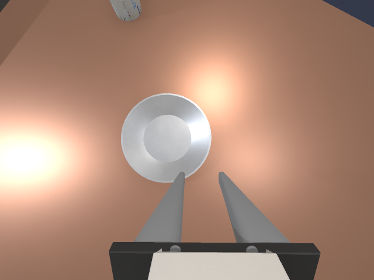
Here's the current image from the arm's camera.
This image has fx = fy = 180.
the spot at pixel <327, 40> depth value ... 0.365 m
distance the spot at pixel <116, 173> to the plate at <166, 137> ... 0.113 m
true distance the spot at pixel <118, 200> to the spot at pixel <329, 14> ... 0.559 m
